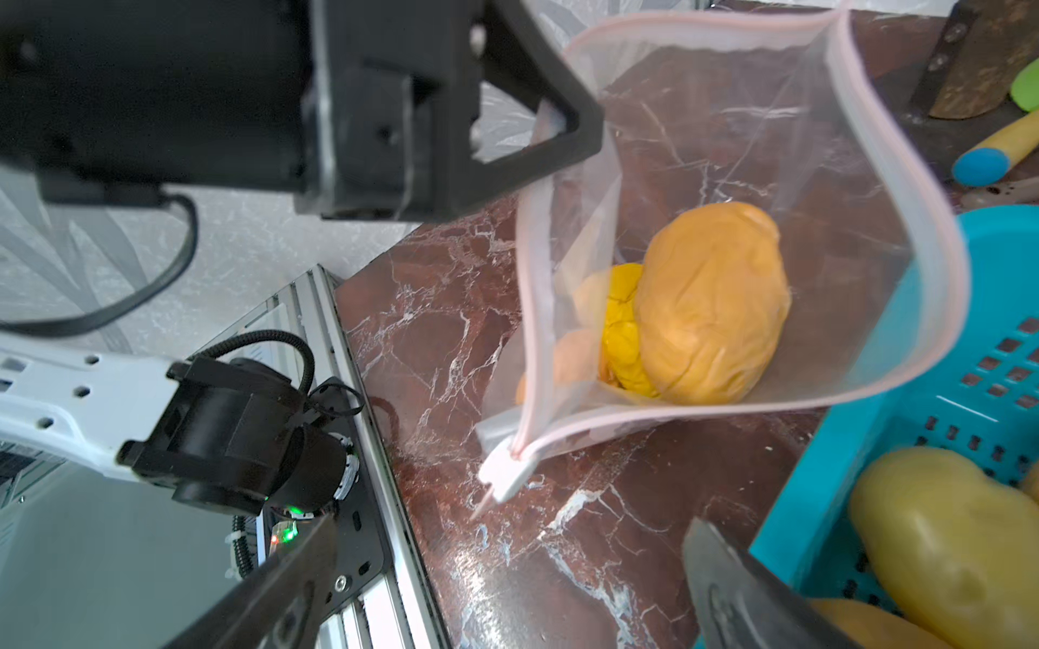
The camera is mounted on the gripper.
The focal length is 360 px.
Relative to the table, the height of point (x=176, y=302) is 68 mm.
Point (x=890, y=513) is 46 mm above the table.
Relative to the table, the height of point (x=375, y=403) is 0 mm.
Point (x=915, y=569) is 45 mm above the table.
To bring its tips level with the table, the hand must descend 179 mm.
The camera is 280 mm above the table.
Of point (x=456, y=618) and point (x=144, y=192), point (x=144, y=192) is higher.
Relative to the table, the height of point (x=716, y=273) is 144 mm.
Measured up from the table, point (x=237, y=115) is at 264 mm.
